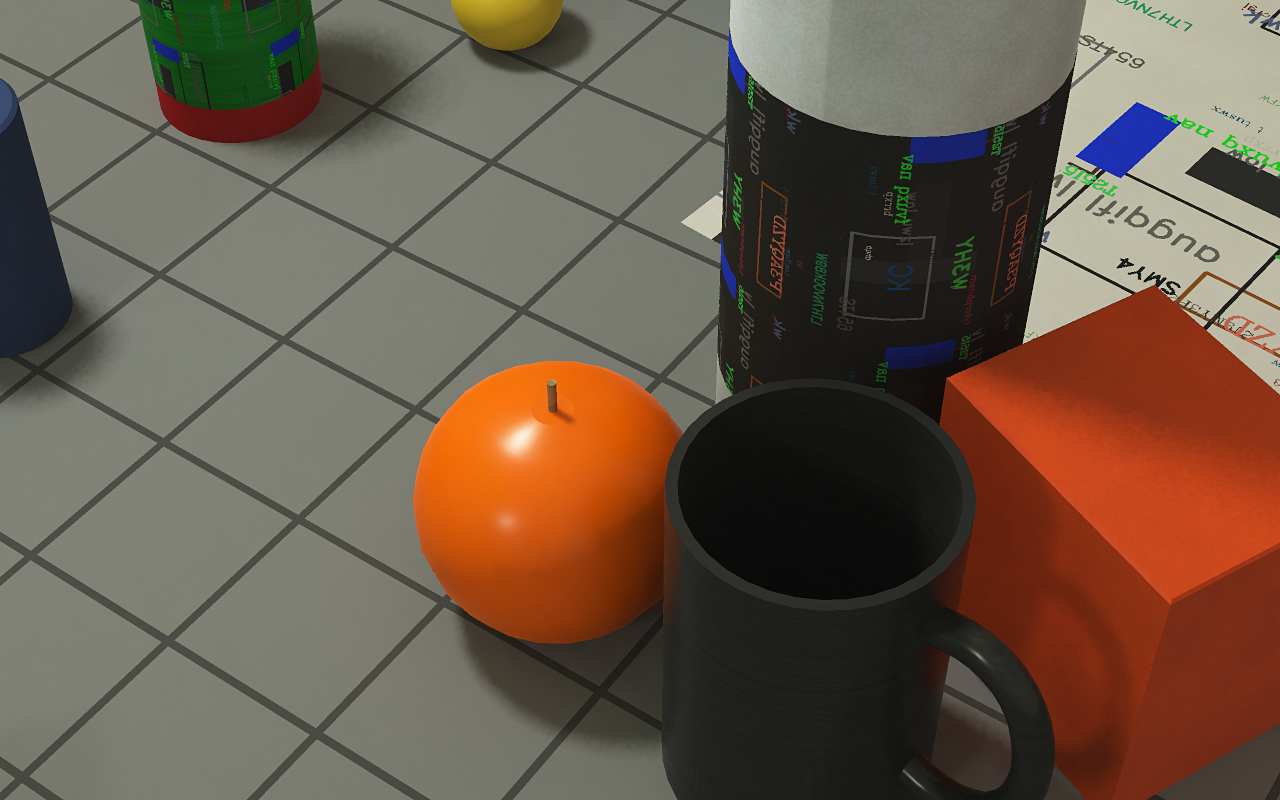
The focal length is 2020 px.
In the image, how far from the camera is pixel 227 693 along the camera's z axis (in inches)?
22.04

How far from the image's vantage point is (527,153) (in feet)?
2.380

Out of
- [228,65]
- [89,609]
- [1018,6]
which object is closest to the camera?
[1018,6]

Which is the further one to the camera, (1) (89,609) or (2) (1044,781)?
(1) (89,609)

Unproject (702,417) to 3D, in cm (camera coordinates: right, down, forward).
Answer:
(1.5, 0.4, 48.8)

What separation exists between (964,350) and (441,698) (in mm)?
172

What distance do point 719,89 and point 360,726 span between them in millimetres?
305

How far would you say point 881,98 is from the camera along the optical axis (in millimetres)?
477

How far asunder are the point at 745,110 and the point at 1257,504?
15.8 cm

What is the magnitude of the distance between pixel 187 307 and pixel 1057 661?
31.3cm

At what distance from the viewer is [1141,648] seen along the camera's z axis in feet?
1.583

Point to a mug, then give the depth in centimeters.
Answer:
(814, 666), 46.2 centimeters

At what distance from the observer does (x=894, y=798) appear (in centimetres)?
51.5

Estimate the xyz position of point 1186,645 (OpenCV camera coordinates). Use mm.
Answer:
(131, 59, 484)

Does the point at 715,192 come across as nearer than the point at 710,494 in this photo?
No

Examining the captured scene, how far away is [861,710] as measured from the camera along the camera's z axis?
476 millimetres

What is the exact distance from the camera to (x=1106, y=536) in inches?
18.83

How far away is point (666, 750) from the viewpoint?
21.00 inches
